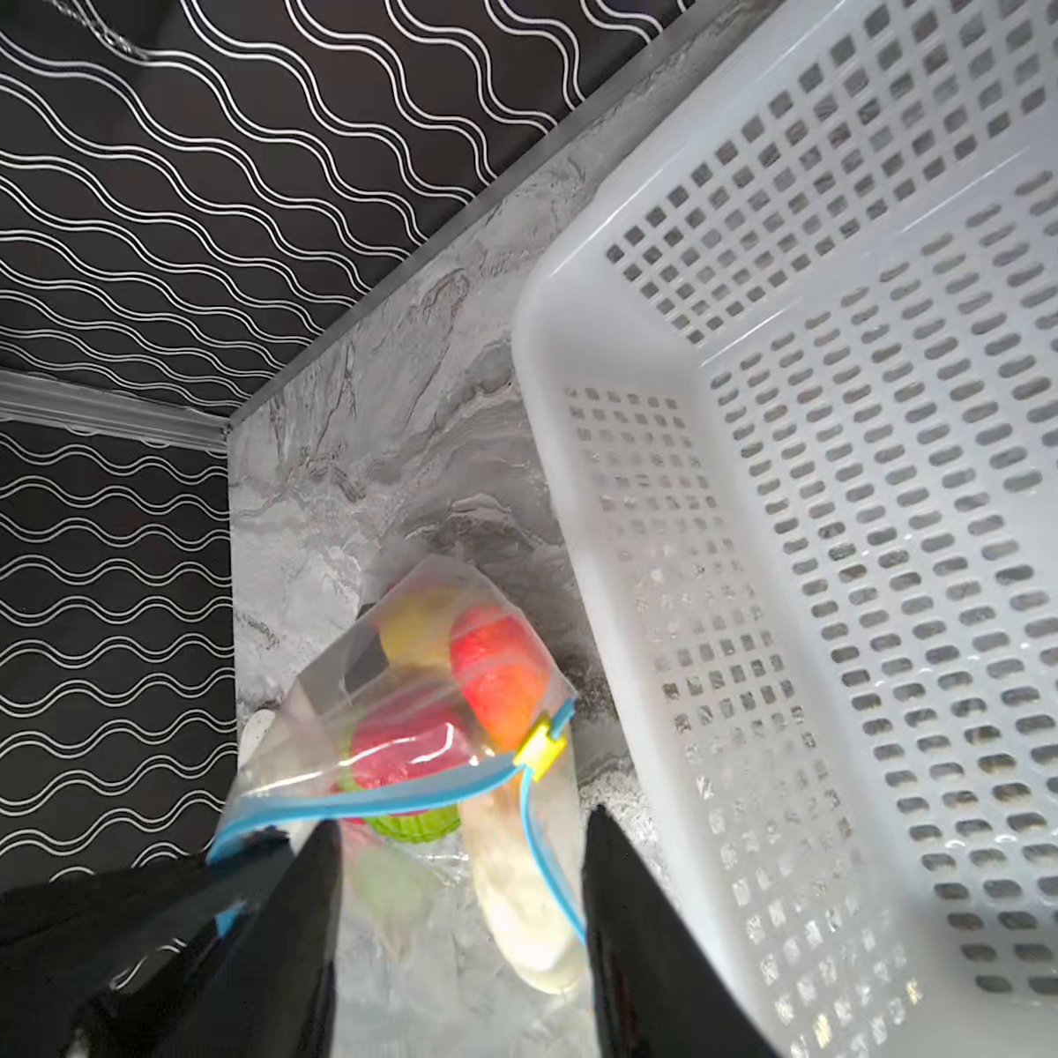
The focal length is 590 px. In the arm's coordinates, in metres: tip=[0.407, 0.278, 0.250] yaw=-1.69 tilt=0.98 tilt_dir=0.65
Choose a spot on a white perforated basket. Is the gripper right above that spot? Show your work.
White perforated basket: pixel (926, 343)
Where the gripper would land: (843, 706)
Error right in the image ~ 0.045 m
Error up in the image ~ 0.139 m
Image right, in the arm's axes = (cos(yaw), sin(yaw)) = (cos(-1.69), sin(-1.69)) = (-0.119, -0.993)
Image up, in the arm's axes = (-sin(yaw), cos(yaw)) = (0.993, -0.119)
Move = error right * image right + error up * image up = 0.045 * (-0.119, -0.993) + 0.139 * (0.993, -0.119) = (0.133, -0.061) m
Goal = tip + move = (0.407, 0.278) + (0.133, -0.061) = (0.540, 0.217) m
Length of the move = sqrt(0.133**2 + (-0.061)**2) = 0.146 m
Lined up (within 0.02 m)? 0.146 >= 0.02, so no
